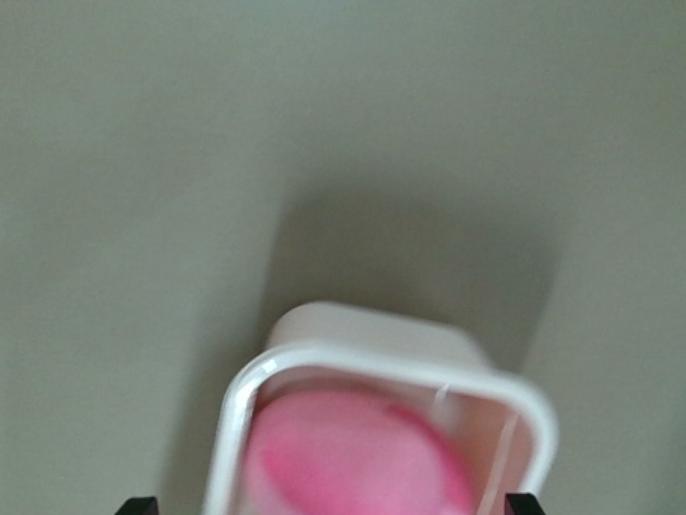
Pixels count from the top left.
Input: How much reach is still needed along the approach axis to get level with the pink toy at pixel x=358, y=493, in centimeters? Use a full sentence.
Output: Along the tool axis, the pink toy at pixel x=358, y=493 sits beyond the tool tip by 24.3 cm.
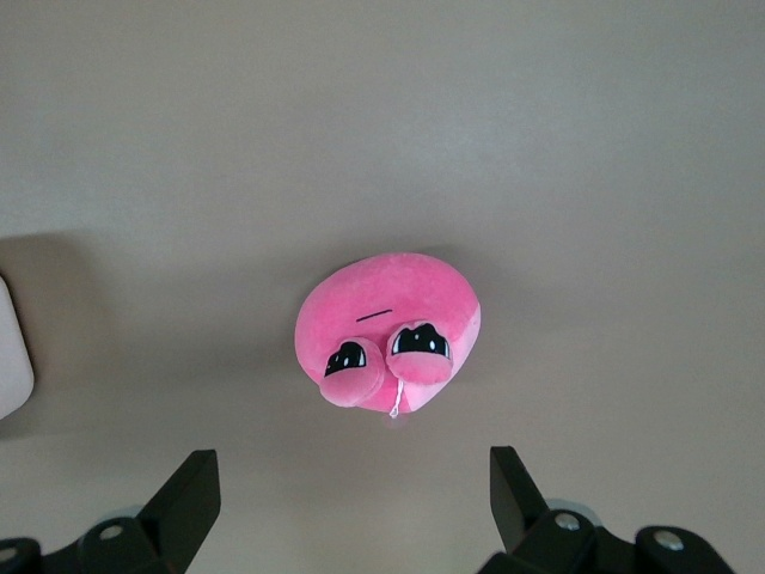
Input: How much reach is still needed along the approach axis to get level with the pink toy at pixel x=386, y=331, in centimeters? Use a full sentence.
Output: Along the tool axis, the pink toy at pixel x=386, y=331 sits beyond the tool tip by 24.6 cm.
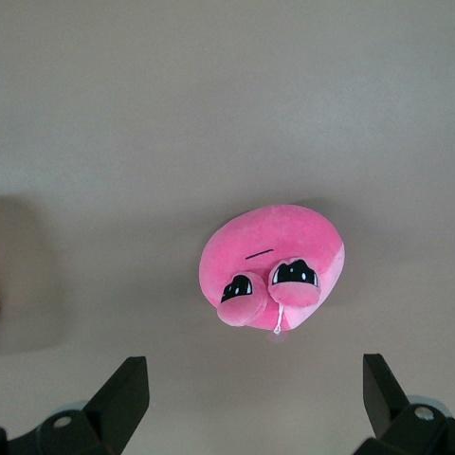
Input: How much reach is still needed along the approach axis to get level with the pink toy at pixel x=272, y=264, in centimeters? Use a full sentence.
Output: Along the tool axis, the pink toy at pixel x=272, y=264 sits beyond the tool tip by 25.1 cm.
